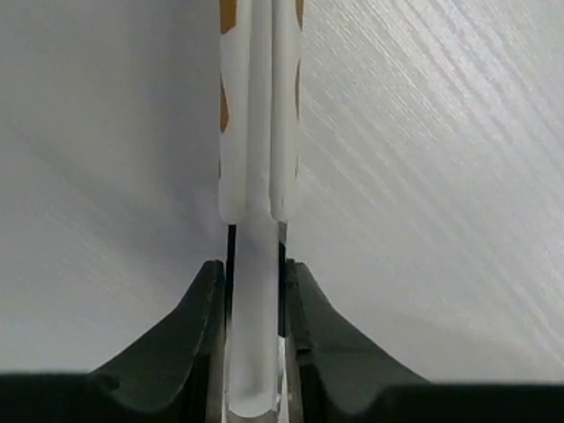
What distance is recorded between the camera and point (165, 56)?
5.13 inches

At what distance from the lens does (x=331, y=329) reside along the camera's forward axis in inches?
3.88

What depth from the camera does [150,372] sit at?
7.8cm

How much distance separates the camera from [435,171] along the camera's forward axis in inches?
5.88

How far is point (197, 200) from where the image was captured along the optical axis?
0.486 feet

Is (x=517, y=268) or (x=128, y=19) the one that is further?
(x=517, y=268)

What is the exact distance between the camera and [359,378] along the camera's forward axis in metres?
0.08

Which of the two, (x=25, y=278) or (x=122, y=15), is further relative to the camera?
(x=25, y=278)

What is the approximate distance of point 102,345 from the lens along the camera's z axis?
0.17 metres

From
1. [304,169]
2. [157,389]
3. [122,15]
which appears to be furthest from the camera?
[304,169]

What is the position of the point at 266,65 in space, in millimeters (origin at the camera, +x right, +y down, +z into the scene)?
(-4, -34, 131)

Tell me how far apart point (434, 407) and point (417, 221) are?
0.12 m

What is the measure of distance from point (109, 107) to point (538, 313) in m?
0.14

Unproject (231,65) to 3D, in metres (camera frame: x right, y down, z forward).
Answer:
(-0.012, -0.033, 0.129)

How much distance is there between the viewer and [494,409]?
0.03 m

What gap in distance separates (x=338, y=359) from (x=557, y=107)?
9.7 centimetres

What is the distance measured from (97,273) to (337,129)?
0.07m

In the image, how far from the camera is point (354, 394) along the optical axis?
0.219 feet

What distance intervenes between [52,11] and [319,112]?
0.07 m

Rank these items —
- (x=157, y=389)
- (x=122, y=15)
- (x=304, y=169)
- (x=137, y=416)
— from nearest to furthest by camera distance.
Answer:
(x=137, y=416) < (x=157, y=389) < (x=122, y=15) < (x=304, y=169)

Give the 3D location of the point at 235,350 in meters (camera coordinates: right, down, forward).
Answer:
(-0.013, 0.040, 0.164)

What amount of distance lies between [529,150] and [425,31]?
0.142 feet

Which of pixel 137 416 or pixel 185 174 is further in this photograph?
pixel 185 174
